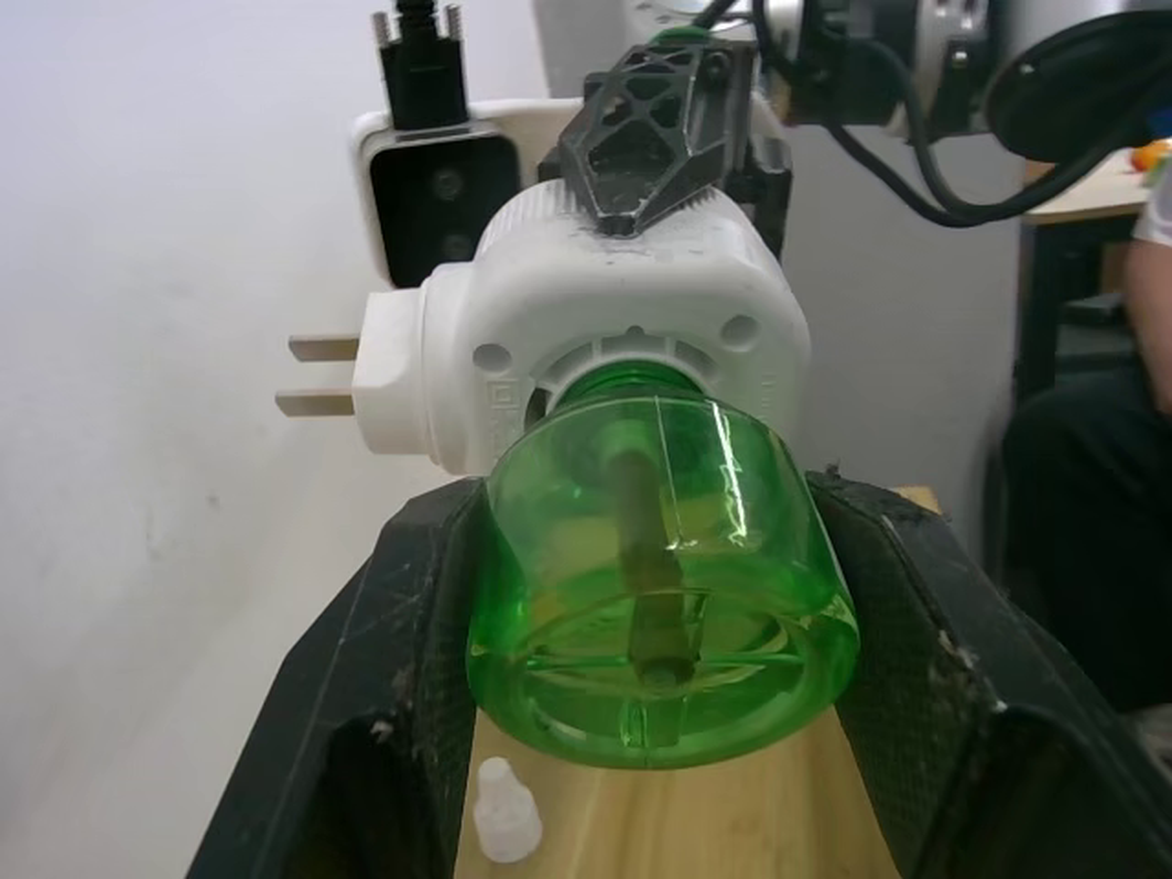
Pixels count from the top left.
Input: vertically in the picture, does the green liquid bottle go down or up to reach the small white cap @ (506,815)?
Output: Down.
Input: Is the green liquid bottle thinner than 5.7 cm in width? Return a boolean.
Output: True
Input: To get the small white cap @ (506,815) over to the green liquid bottle, would it have to move closer to the camera or farther from the camera?
Output: Closer.
